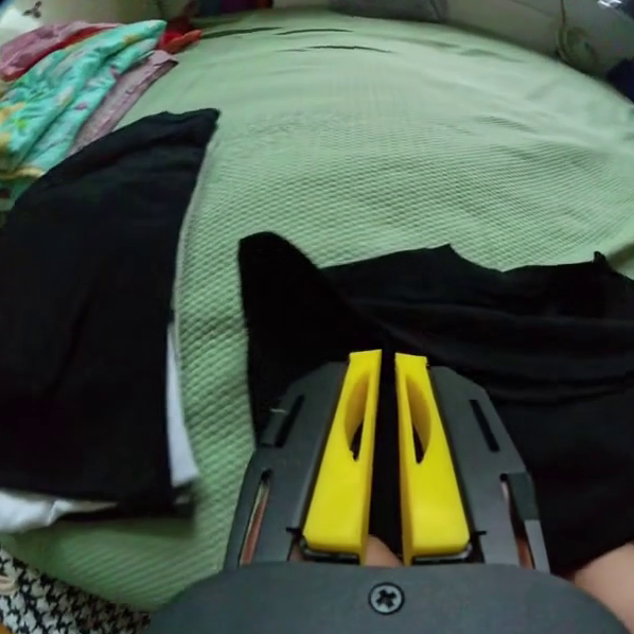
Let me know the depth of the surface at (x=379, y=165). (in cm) About 32.0 cm.
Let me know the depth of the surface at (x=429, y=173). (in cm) About 31.6 cm.
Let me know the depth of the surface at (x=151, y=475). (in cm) About 18.6 cm.
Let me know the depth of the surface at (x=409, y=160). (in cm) About 32.5 cm.
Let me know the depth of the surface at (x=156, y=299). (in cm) About 23.5 cm.
